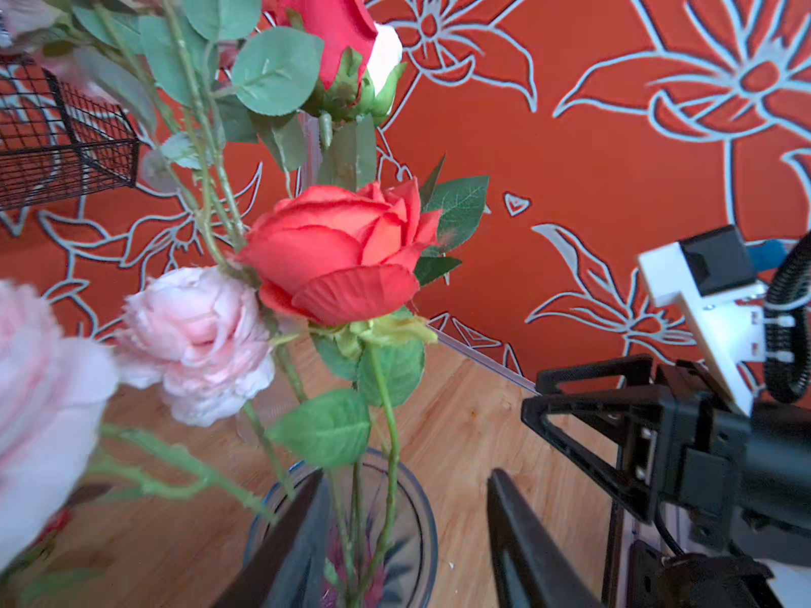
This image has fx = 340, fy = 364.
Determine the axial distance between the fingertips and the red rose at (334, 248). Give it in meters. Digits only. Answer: 0.054
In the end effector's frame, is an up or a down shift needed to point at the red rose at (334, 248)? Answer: up
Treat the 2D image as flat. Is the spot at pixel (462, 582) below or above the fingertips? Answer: Below.
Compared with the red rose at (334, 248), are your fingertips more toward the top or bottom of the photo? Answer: Bottom.
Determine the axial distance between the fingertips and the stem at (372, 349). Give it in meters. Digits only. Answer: 0.066
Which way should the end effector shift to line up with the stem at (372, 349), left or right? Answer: left
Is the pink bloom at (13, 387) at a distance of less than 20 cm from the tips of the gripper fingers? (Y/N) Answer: Y.
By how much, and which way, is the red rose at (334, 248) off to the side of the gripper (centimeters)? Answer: left 2.4
